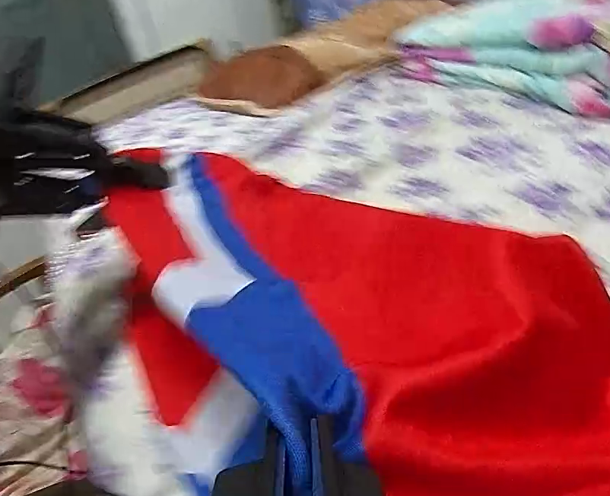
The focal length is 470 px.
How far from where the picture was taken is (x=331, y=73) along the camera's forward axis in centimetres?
74.9

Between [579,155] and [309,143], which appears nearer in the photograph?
[579,155]

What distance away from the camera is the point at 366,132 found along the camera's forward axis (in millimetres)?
529

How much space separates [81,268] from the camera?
40.6 centimetres

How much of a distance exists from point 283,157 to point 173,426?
13.93 inches

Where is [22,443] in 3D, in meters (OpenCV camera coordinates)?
(-0.400, 0.262, 0.527)

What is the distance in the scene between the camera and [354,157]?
47.3cm

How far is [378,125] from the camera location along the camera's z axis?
539mm

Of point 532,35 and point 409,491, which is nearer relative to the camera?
point 409,491

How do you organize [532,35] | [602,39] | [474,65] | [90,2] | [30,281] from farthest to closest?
[90,2] → [30,281] → [474,65] → [532,35] → [602,39]

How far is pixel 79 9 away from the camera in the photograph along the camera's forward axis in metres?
1.441

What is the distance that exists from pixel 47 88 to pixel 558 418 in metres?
1.837

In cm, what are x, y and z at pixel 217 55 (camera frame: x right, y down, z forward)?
(-32.4, -74.5, 166.5)

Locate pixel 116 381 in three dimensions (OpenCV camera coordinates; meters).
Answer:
(-0.118, 0.081, 0.268)

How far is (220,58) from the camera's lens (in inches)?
66.00

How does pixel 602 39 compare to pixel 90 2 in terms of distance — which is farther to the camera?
pixel 90 2

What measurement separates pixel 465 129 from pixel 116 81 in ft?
4.571

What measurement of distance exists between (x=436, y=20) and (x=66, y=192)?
2.114 ft

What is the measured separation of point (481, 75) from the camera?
1.917 ft

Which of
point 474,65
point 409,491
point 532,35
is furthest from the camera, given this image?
point 474,65

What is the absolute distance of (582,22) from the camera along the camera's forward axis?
42.6 cm

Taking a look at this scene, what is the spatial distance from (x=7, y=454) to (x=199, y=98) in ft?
2.453

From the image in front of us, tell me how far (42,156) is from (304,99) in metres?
0.526
